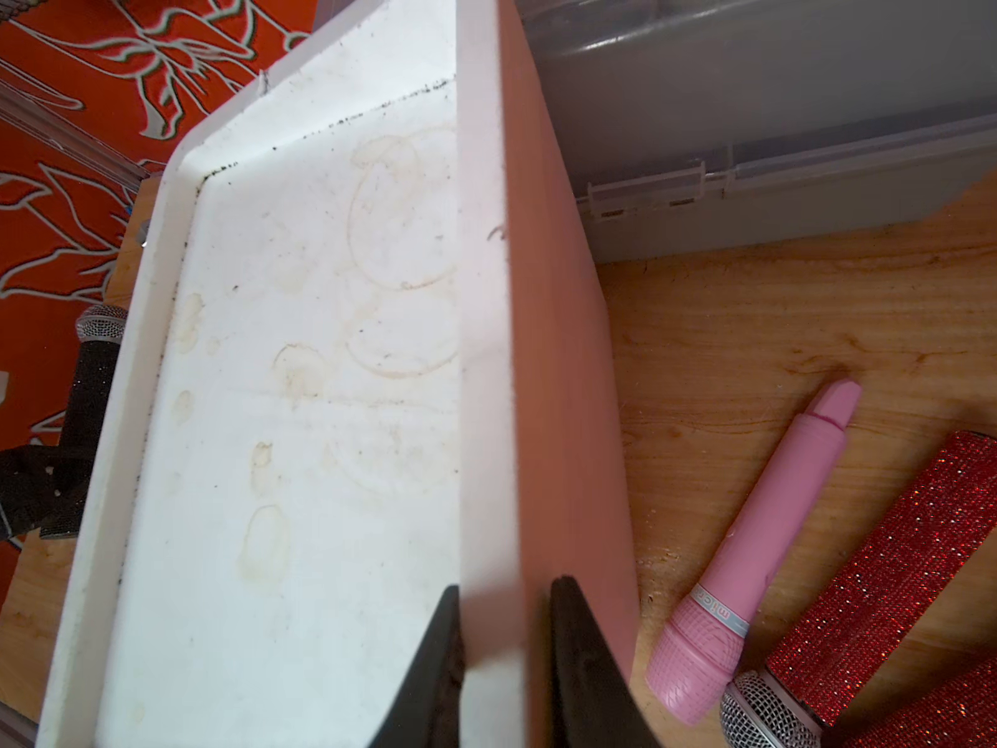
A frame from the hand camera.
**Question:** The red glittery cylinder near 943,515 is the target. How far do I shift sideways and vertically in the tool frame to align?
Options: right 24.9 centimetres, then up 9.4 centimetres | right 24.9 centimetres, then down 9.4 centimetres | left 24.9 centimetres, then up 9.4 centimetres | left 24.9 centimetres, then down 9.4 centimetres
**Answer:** right 24.9 centimetres, then down 9.4 centimetres

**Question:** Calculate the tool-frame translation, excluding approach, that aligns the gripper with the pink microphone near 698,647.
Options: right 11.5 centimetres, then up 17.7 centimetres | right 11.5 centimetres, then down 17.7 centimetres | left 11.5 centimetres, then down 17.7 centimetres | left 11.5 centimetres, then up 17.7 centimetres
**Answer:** right 11.5 centimetres, then down 17.7 centimetres

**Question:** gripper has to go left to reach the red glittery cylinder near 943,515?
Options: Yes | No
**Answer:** No

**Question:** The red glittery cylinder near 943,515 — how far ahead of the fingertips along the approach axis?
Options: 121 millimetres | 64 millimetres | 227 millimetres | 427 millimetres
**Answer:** 121 millimetres

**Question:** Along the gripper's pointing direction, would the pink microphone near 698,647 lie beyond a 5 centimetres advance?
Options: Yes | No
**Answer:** Yes

